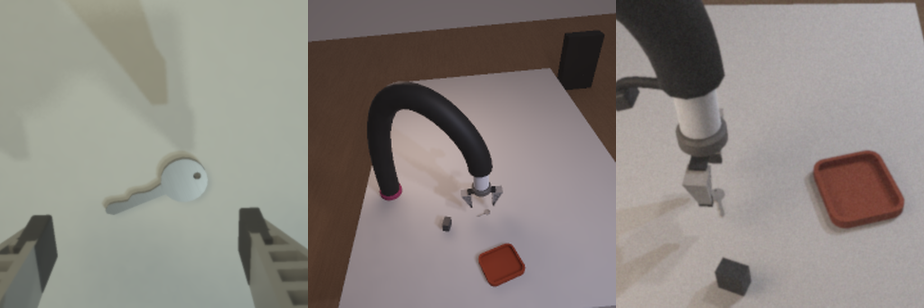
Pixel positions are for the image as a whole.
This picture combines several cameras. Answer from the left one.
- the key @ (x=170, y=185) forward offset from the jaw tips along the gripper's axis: 45 millimeters
